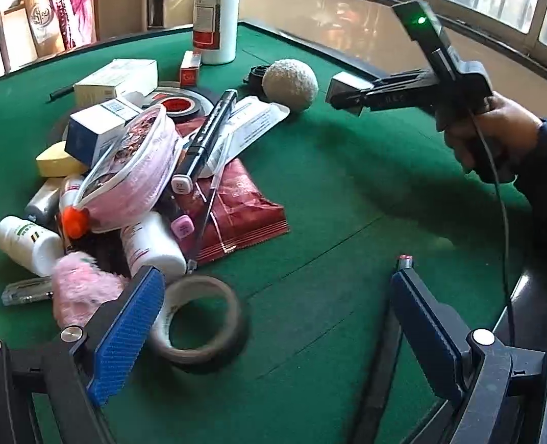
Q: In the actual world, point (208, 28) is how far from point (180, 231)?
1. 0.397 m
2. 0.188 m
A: 1. 0.397 m
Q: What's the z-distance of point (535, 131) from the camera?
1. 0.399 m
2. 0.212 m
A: 2. 0.212 m
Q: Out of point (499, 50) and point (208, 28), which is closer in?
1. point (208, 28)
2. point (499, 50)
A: 1. point (208, 28)
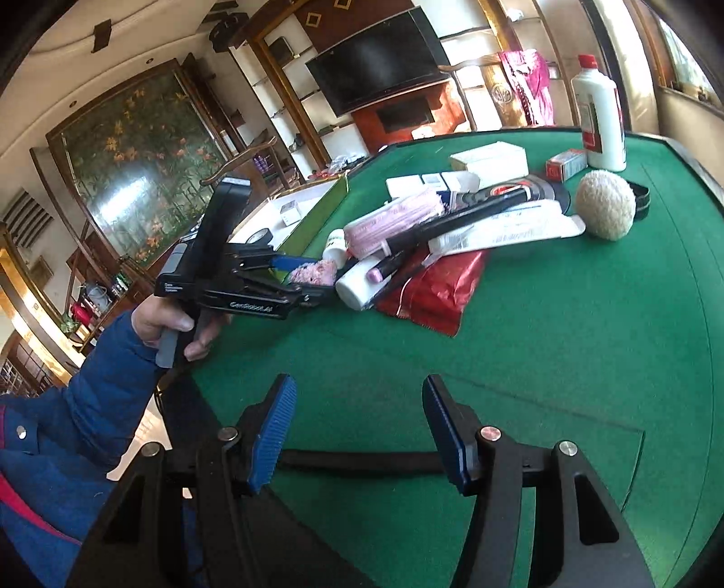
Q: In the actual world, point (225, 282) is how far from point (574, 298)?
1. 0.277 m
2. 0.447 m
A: 1. 0.277 m
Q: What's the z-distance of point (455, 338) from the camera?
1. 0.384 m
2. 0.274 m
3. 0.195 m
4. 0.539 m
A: 3. 0.195 m
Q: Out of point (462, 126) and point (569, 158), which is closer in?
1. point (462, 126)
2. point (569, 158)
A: 2. point (569, 158)
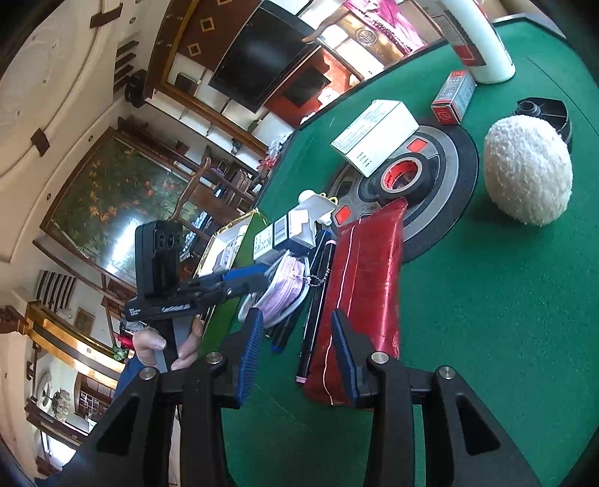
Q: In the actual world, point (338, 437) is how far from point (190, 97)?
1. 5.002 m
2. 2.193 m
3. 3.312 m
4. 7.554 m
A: 3. 3.312 m
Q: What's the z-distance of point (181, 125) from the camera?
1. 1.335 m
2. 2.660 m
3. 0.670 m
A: 2. 2.660 m
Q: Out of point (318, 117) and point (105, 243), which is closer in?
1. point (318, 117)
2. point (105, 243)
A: 1. point (318, 117)
